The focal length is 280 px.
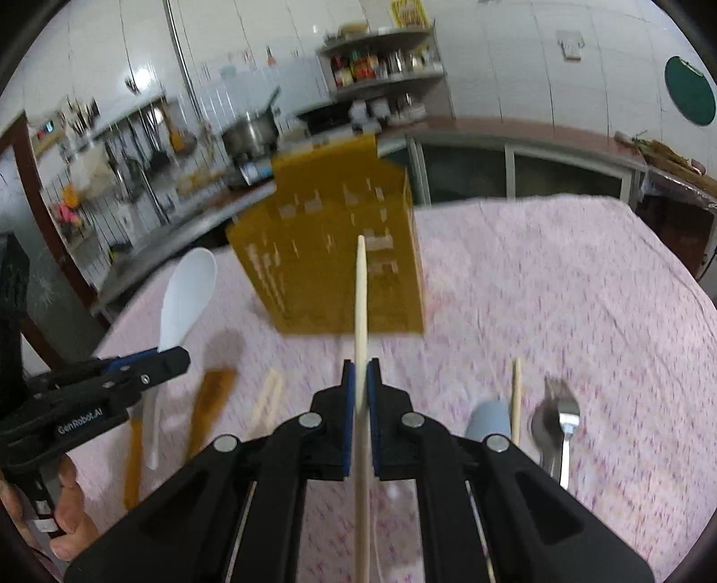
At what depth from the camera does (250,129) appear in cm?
90.5

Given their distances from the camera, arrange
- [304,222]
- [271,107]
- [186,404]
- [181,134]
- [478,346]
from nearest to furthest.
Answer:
[304,222] → [478,346] → [186,404] → [271,107] → [181,134]

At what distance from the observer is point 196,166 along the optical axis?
3.670 ft

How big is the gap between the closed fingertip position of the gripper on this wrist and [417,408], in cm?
9.1

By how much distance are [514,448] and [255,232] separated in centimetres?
21.7

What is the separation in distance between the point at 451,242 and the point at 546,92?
1.438 m

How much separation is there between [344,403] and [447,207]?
1.322 ft

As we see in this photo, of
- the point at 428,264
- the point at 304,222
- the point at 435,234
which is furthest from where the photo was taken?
the point at 435,234

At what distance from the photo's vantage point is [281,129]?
135.3 cm

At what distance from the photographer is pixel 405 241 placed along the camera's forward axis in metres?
0.192

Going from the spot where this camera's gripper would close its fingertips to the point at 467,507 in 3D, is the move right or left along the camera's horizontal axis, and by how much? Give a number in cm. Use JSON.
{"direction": "right", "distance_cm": 2.3}

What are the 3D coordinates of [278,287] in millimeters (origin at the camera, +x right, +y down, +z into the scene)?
(-74, -6, 245)

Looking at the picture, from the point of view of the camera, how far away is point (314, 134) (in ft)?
3.871

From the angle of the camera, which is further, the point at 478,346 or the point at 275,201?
the point at 275,201

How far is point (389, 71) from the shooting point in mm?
1254

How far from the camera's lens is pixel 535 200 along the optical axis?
0.384 metres

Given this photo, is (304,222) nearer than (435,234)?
Yes

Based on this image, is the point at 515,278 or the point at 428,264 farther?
the point at 428,264

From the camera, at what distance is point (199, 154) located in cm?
111.0

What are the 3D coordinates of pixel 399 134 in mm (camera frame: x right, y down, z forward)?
(196, -778, 1179)

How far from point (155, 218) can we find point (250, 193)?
68.3cm

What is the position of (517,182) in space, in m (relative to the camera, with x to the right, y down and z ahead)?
(0.651, -0.457, 0.932)

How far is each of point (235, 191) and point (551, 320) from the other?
3.788 ft

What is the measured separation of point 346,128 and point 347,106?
17.4 cm

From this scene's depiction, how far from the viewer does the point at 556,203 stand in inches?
14.22

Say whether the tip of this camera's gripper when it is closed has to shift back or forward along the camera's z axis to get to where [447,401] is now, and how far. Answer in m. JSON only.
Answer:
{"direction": "forward", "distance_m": 0.060}

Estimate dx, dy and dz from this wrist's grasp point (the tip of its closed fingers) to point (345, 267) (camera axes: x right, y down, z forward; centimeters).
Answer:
(-1.2, -5.8, 8.7)
